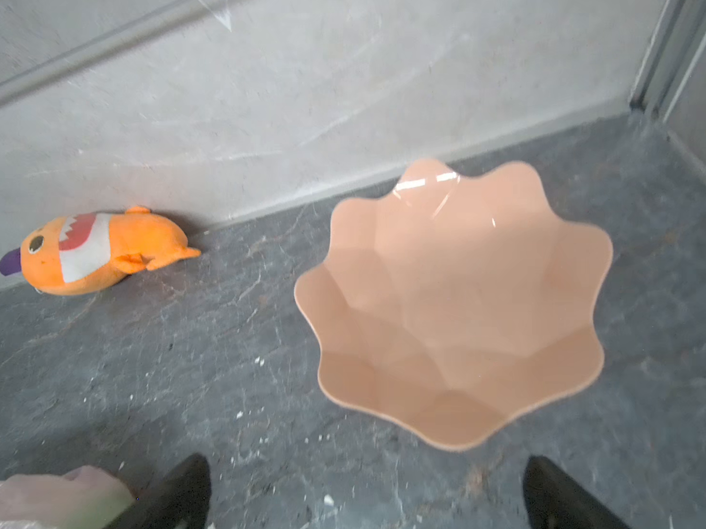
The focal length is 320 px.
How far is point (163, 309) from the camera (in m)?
0.426
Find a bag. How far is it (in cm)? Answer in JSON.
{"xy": [28, 516], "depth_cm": 23.8}
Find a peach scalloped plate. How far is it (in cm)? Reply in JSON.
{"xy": [451, 307], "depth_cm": 32.6}
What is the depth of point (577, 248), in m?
0.259
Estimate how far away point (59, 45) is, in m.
0.314
